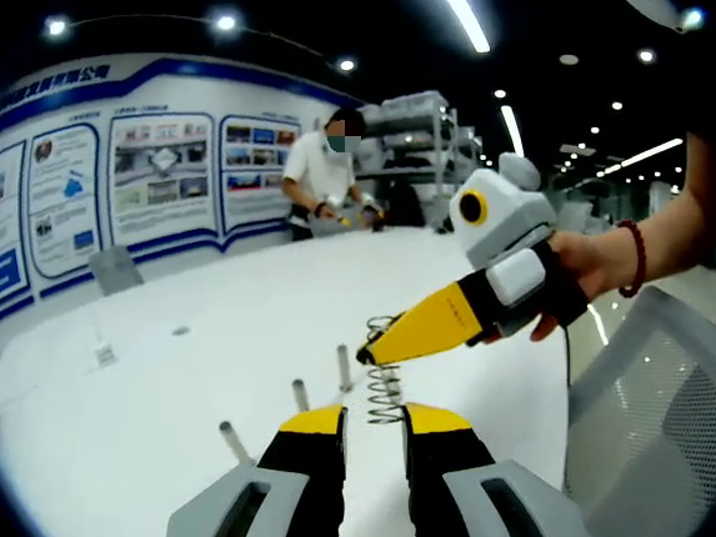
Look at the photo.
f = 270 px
Prompt: How much more distant from the viewpoint is point x=406, y=130 than point x=504, y=155, in cm? A rough figure will do. Say it as you would aloud.
Response: Two hundred forty-four centimetres.

Prompt: What depth does the camera see point x=316, y=154 at, in cm? A rough figure will do. Say it as you would aloud.
Response: One hundred fifty centimetres.

Prompt: In this picture, how far from the camera is point x=273, y=211, in cm? A rough figure will do. Say it as you would aloud.
Response: Two hundred fifty-four centimetres.

Prompt: What's the z-distance of point x=173, y=380 from the camera, in cm? A rough figure will do. Say it as you would aloud.
Response: Twenty-eight centimetres.

Prompt: For this image, determine the depth of point x=311, y=382. (Unit: cm) A rough figure will do. Say it as you would aloud.
Response: Thirty centimetres.

Prompt: Estimate the camera's range to point x=248, y=230. (Unit: cm) A rough figure will do. Say it as you would aloud.
Response: Two hundred thirty-four centimetres.

